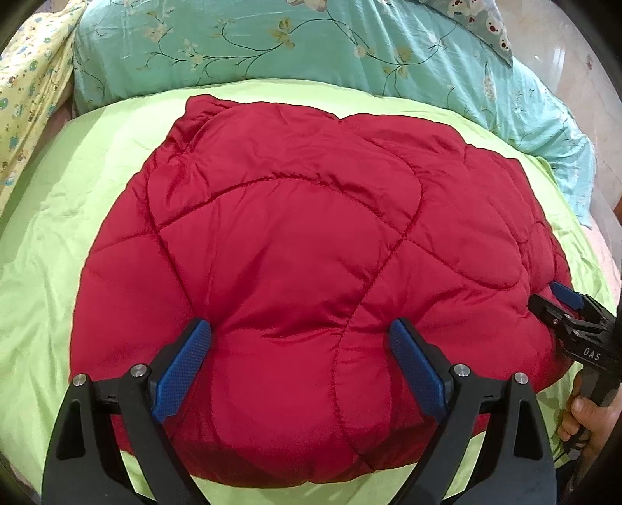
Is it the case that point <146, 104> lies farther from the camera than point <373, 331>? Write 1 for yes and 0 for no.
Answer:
1
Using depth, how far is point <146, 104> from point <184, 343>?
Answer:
50.7 cm
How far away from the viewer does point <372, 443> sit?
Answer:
7.9 cm
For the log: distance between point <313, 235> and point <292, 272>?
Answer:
2.0 cm
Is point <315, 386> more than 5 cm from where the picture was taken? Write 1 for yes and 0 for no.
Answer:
1
